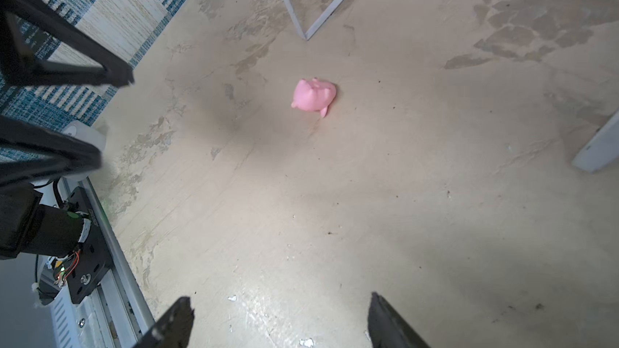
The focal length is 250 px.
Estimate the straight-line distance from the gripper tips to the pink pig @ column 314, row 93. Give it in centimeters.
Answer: 19.4 centimeters
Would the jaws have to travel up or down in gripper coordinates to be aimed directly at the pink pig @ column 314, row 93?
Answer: up
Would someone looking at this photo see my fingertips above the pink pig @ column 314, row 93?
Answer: no
